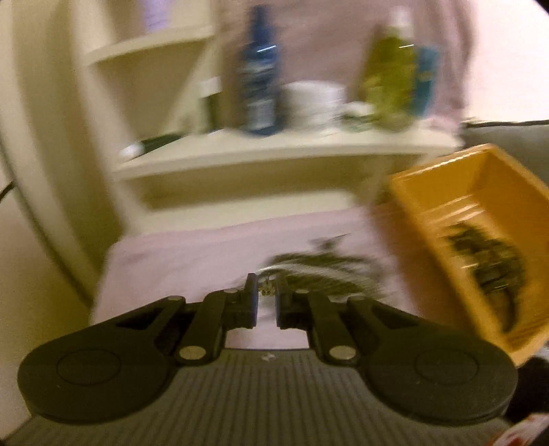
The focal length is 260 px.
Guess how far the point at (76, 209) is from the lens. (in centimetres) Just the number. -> 34.2
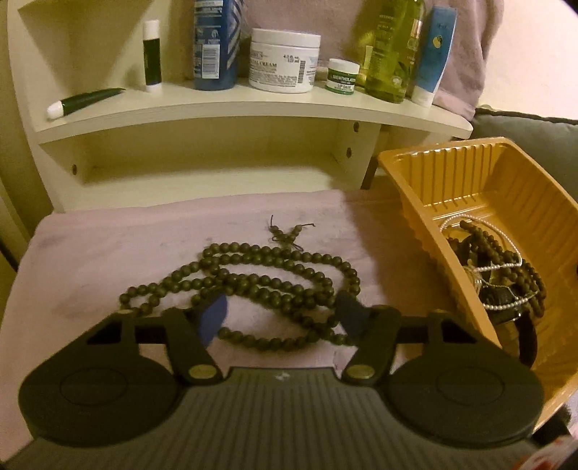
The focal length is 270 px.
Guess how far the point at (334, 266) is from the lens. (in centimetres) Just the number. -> 20.5
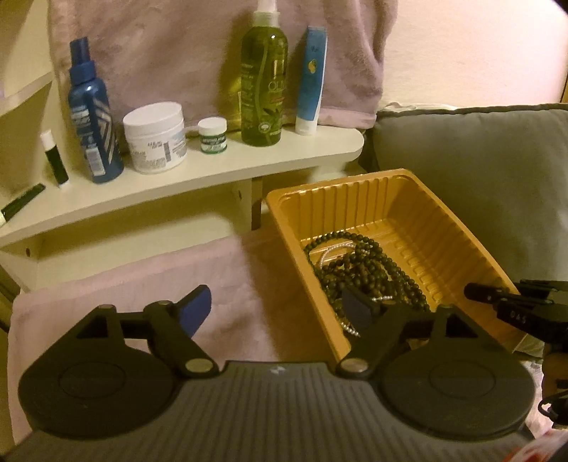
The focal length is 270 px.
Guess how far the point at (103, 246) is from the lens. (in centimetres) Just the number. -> 30.0
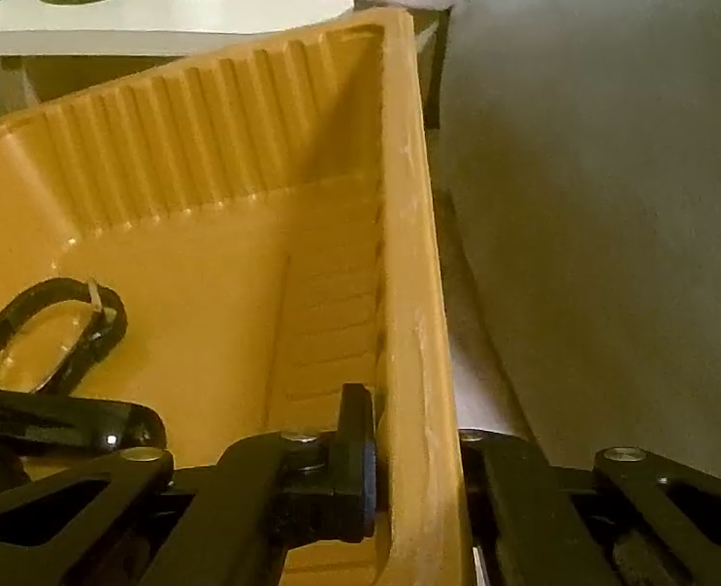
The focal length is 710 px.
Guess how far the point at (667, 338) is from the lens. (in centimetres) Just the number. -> 20.6
